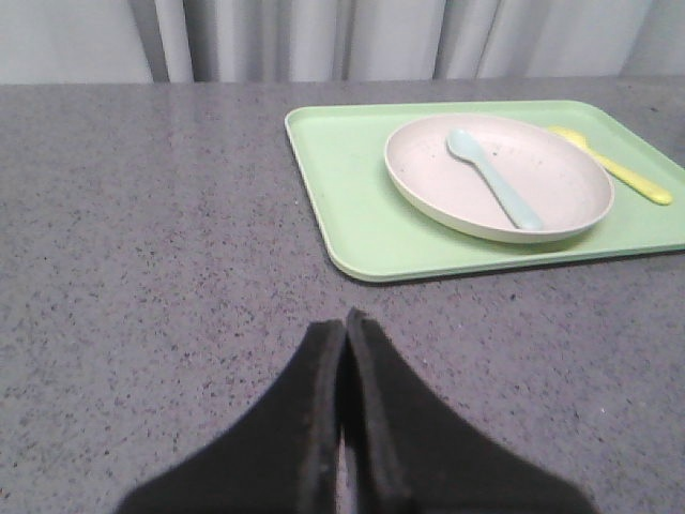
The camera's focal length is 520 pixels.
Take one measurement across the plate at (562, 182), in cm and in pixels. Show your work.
Real size ≈ 19.1 cm
Edges: (385, 158), (612, 199)
Size in pixels = √((612 - 385)² + (199 - 158)²) = 231 px
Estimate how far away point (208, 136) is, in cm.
52.3
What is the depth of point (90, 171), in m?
0.457
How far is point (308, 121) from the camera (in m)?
0.560
